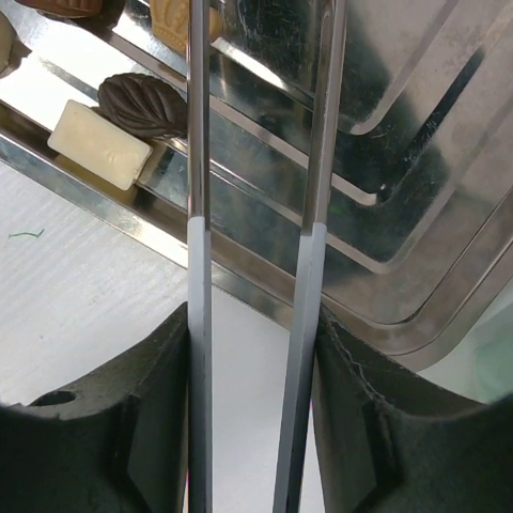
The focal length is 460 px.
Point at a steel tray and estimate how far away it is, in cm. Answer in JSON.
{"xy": [478, 136], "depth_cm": 19.3}
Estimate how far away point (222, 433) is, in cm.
23.2
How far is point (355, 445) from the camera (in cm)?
7.1
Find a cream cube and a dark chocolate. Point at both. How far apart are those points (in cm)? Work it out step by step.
Cream cube: pixel (88, 139), depth: about 18.1 cm
Dark chocolate: pixel (141, 104), depth: about 17.7 cm
Gap in the image plane: about 2.5 cm
Depth gap = 18.1 - 17.7 = 0.4 cm
Distance = sqrt(gap in the image plane^2 + depth gap^2) = sqrt(2.5^2 + 0.4^2) = 2.5 cm
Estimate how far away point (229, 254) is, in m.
0.20
